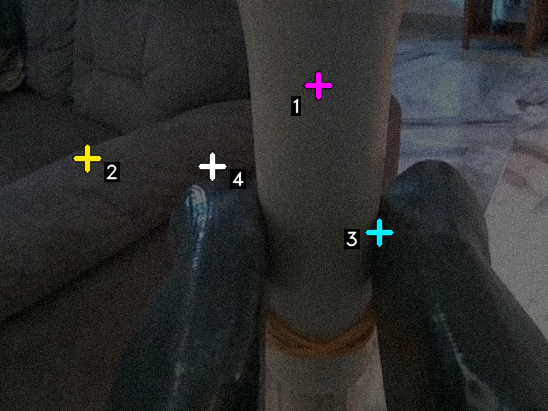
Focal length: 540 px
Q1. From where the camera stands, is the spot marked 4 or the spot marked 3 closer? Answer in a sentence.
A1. Pretty sure it's the spot marked 3.

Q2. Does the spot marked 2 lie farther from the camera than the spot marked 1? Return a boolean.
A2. True

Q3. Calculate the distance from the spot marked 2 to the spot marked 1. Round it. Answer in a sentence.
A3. I'd say 79 centimetres.

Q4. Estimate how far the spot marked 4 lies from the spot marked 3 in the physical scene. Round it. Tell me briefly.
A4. About 73 centimetres apart.

